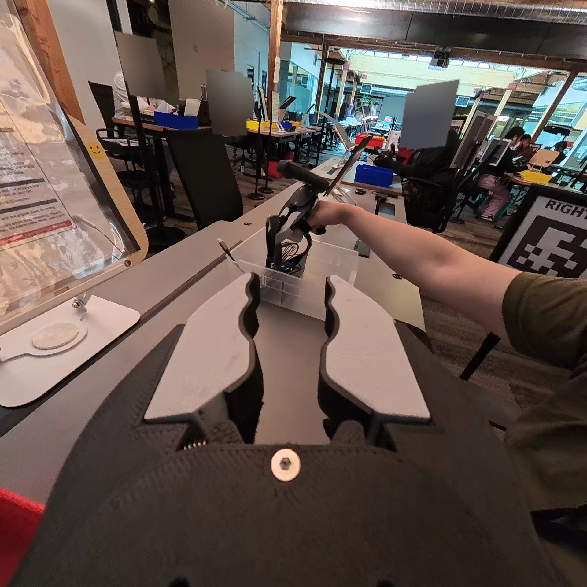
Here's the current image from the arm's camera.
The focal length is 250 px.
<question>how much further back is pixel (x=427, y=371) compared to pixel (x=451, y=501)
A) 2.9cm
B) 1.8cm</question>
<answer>A)</answer>
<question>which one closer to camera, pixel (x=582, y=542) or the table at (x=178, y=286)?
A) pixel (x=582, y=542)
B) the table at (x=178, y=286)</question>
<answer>A)</answer>
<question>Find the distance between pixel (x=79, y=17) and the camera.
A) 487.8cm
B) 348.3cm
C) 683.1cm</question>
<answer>B)</answer>
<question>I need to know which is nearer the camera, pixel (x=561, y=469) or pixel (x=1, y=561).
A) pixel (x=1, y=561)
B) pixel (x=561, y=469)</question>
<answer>A)</answer>
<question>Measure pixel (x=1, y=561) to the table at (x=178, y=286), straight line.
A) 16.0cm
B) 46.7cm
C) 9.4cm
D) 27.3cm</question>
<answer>B)</answer>
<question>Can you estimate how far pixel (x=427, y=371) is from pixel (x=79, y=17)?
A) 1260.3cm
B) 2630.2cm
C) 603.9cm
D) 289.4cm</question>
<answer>C)</answer>
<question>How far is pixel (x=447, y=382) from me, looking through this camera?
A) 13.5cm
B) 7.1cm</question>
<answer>B)</answer>
